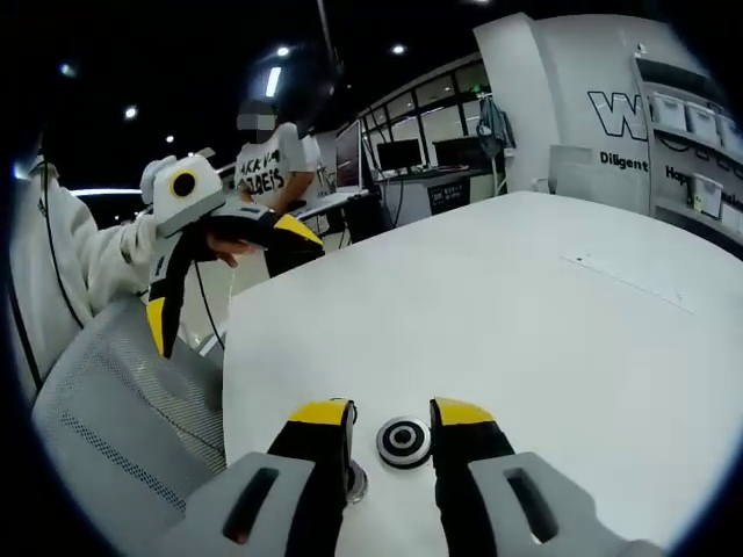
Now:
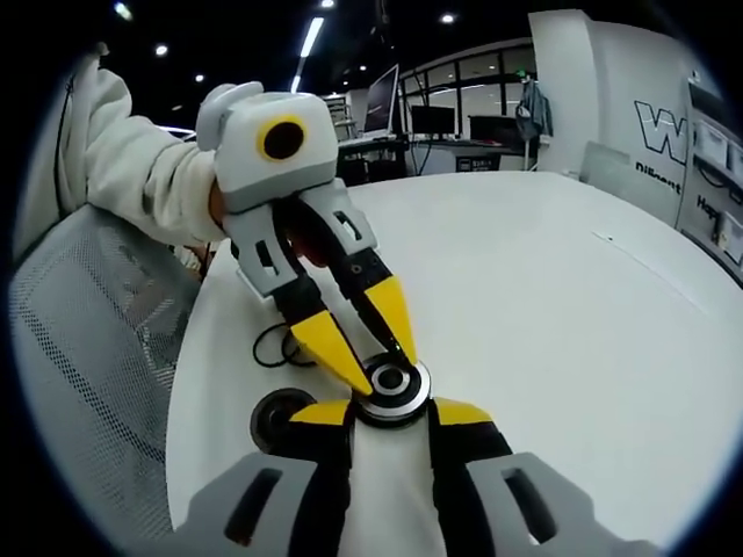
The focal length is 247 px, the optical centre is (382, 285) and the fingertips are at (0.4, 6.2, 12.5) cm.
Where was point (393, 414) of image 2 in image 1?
[404, 459]
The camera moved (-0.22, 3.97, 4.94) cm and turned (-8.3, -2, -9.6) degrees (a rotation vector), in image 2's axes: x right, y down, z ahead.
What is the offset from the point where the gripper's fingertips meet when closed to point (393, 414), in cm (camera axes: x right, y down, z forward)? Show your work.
Same point in image 1: (404, 459)
Lens distortion: too large to triangulate
Depth ≈ 10.7 cm
Right of the camera ≈ 0.5 cm
Down from the camera ≈ 6.2 cm
From the fingertips = (right, down, depth) - fingertips = (0.5, 6.2, 10.7) - (0.4, 6.2, 12.5) = (0.1, 0.0, -1.8) cm
Between the fingers? yes
